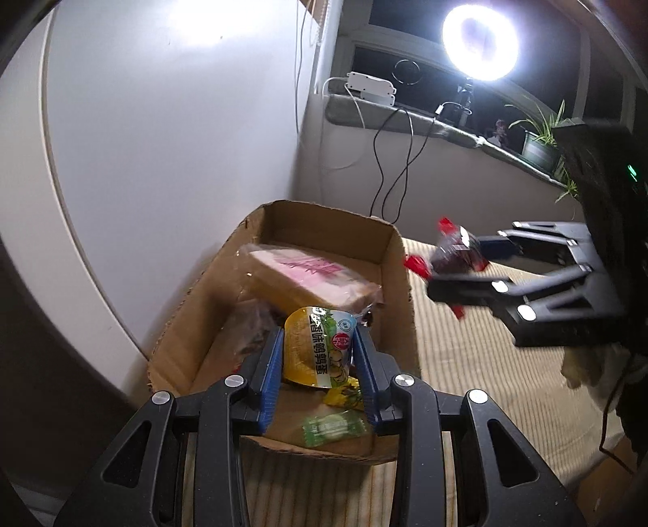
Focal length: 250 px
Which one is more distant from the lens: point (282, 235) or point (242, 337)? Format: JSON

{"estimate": "point (282, 235)"}

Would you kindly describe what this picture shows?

Black gripper jaws reach toward an open box of packaged goods, while another black gripper on the right holds a red-ended wrapped item near a window.

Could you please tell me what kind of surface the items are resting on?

They are on a surface covered with a beige, striped cloth.

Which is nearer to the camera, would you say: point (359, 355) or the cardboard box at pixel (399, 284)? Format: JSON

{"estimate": "point (359, 355)"}

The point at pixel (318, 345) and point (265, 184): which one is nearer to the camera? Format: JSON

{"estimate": "point at pixel (318, 345)"}

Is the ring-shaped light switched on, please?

Yes, it is glowing brightly.

